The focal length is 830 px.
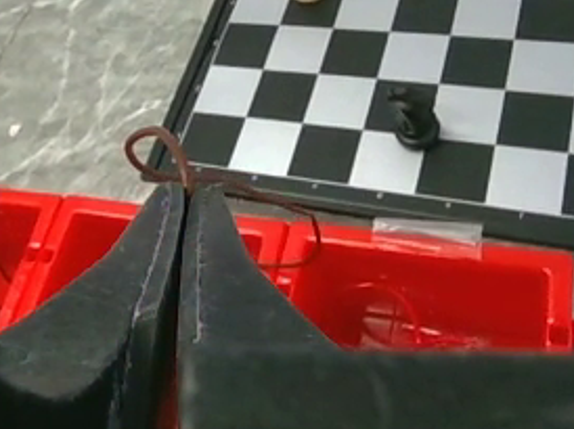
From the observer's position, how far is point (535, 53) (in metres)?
0.459

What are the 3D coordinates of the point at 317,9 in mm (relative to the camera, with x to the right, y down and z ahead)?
(19, -130, 512)

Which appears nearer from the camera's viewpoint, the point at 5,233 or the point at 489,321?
the point at 489,321

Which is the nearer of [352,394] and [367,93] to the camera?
[352,394]

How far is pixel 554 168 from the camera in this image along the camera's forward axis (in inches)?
16.73

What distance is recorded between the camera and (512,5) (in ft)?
1.569

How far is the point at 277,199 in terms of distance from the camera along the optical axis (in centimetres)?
45.2

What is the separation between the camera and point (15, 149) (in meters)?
0.543

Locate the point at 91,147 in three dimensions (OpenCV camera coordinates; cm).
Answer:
(-12.8, -4.4, 52.9)

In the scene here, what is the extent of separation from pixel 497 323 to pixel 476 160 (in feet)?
0.304

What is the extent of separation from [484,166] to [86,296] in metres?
0.364

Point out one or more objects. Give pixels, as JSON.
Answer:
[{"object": "brown wire", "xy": [156, 155]}]

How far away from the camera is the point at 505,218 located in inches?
16.47

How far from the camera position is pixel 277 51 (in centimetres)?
50.4

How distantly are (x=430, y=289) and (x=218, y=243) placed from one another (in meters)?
0.275

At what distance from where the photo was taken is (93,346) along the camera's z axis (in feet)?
0.261

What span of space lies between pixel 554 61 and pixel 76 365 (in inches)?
16.74

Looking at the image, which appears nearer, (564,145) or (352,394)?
(352,394)
